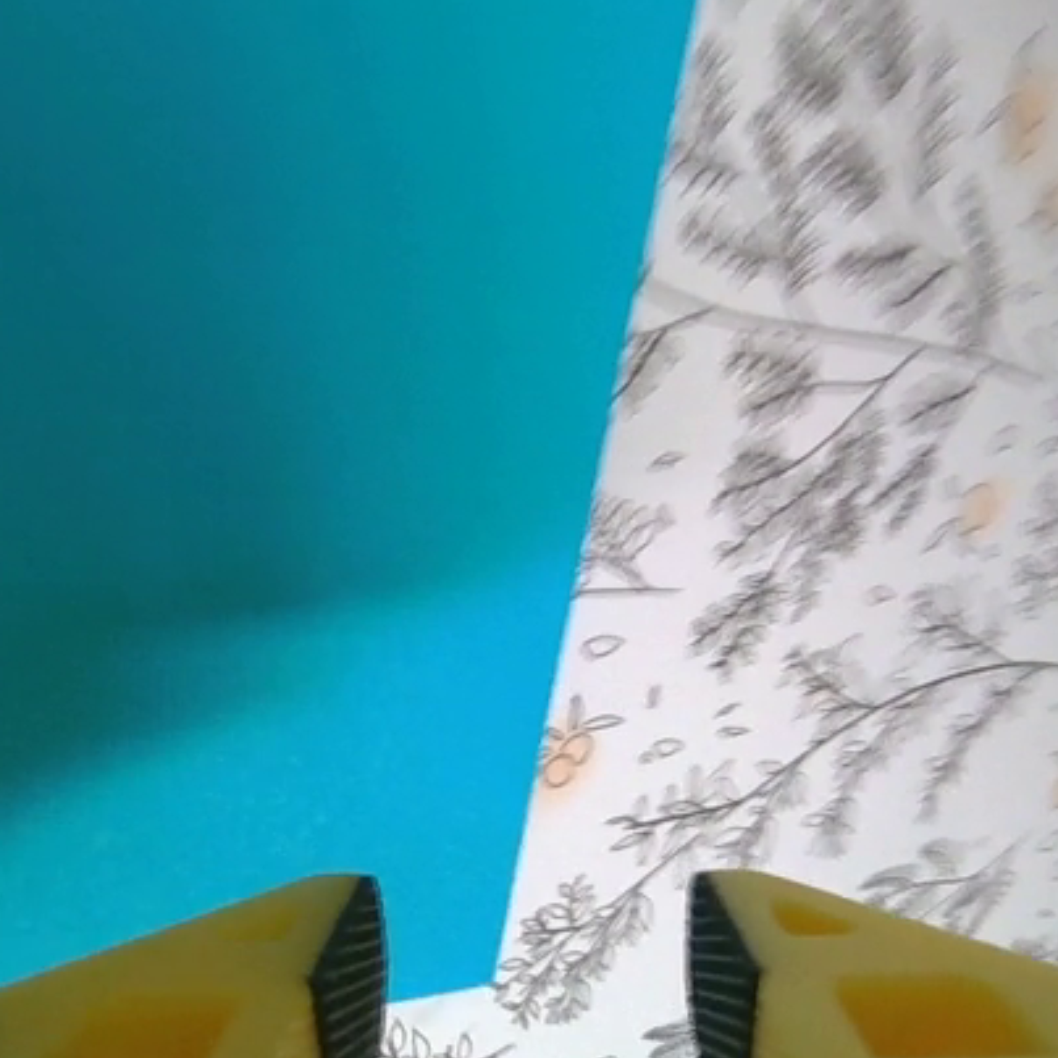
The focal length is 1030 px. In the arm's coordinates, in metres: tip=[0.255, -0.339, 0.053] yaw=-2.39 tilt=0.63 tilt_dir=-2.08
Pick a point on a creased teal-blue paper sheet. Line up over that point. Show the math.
Creased teal-blue paper sheet: pixel (166, 266)
Spot straight below the gripper: (348, 754)
Offset right in the image: about -0.016 m
Offset up in the image: about 0.059 m
Image right, in the arm's axes = (cos(yaw), sin(yaw)) = (cos(-2.39), sin(-2.39)) = (-0.731, -0.683)
Image up, in the arm's axes = (-sin(yaw), cos(yaw)) = (0.683, -0.731)
Move = offset right * image right + offset up * image up = -0.016 * (-0.731, -0.683) + 0.059 * (0.683, -0.731) = (0.052, -0.032) m
New position = tip + move = (0.255, -0.339) + (0.052, -0.032) = (0.307, -0.371) m
Distance to move = sqrt(0.052^2 + (-0.032)^2) = 0.061 m
Already lined up (within 0.02 m)? 0.061 >= 0.02, so no
